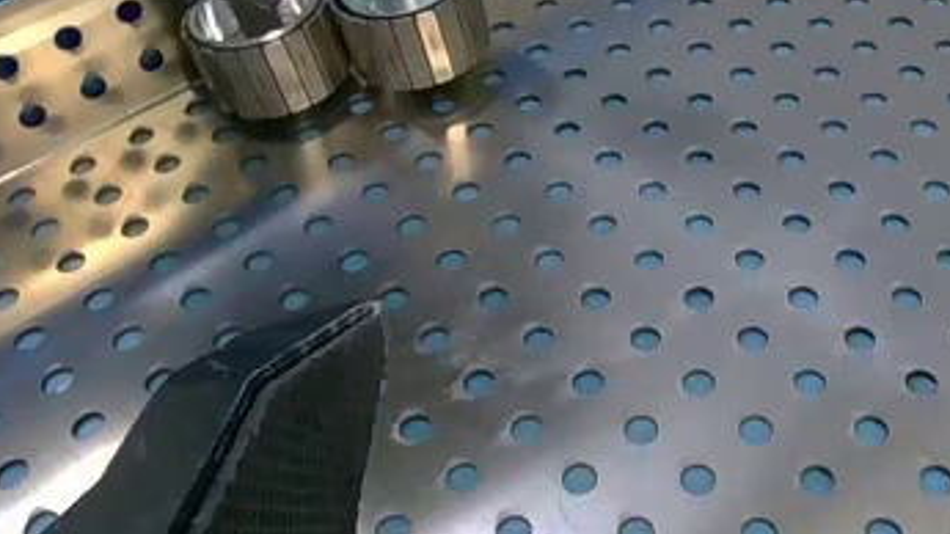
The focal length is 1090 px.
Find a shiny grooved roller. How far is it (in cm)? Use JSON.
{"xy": [262, 75], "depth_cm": 26.0}
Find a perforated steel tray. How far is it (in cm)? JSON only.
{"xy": [912, 34], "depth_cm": 28.3}
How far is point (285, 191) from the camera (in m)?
0.256
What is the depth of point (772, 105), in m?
0.266
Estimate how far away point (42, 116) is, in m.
0.264
